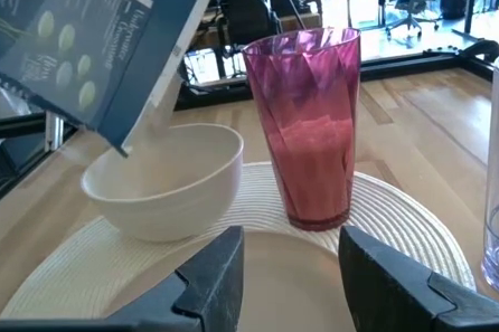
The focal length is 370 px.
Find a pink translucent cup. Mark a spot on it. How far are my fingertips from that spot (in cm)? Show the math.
Where the fingertips would meet: pixel (302, 247), depth ≈ 10.9 cm
Pink translucent cup: pixel (307, 123), depth ≈ 26.5 cm
Ahead = object depth - fingertip depth = 26.5 - 10.9 = 15.6 cm
Right of the fingertips ≈ 1.8 cm
Down from the fingertips ≈ -6.3 cm
Total distance = √(ahead² + right² + down²) = √(15.6² + 1.8² + (-6.3)²) = 16.9 cm
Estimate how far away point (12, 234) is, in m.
0.401
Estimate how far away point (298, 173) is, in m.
0.296
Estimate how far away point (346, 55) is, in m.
0.247
